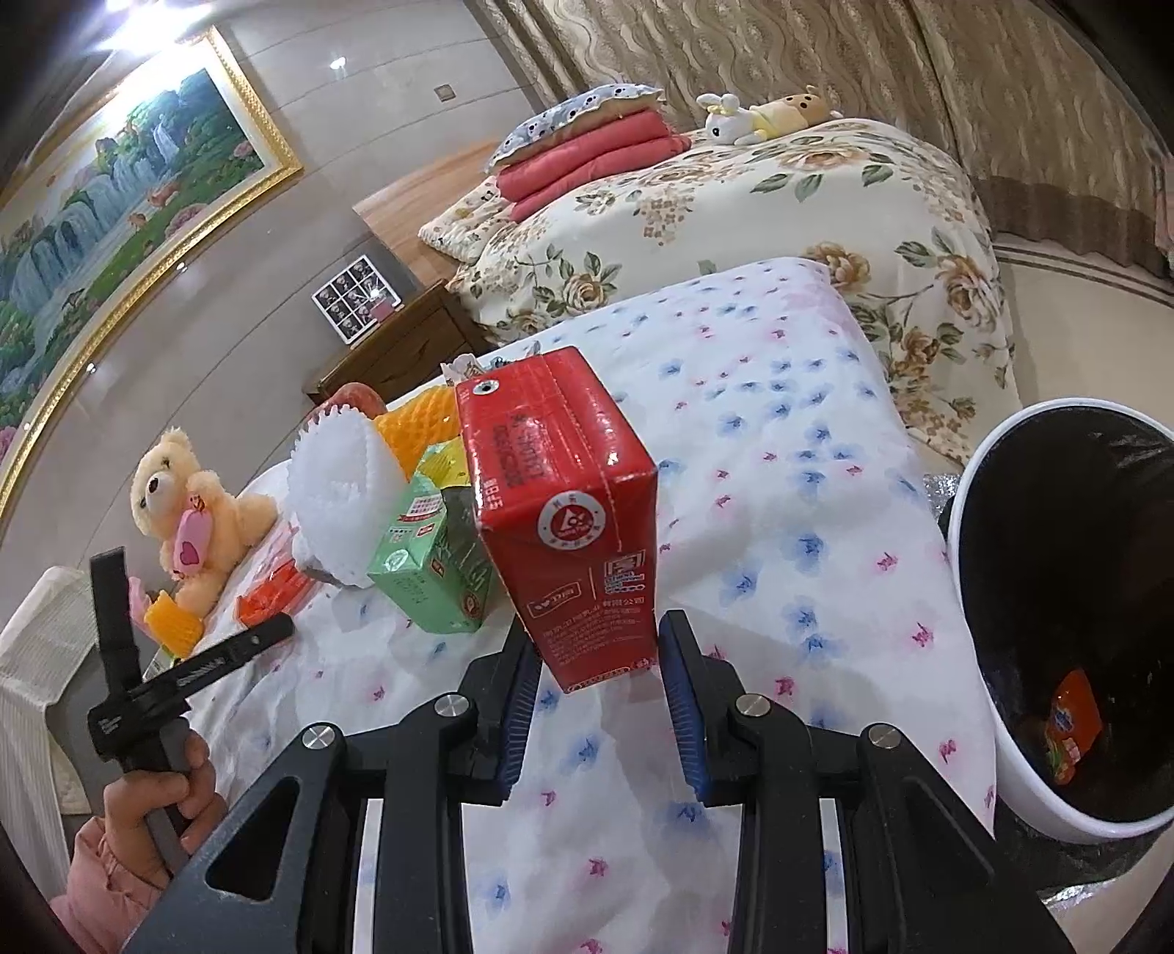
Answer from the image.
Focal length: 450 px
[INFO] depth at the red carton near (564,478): 7.4 centimeters
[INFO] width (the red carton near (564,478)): 3.0 centimeters
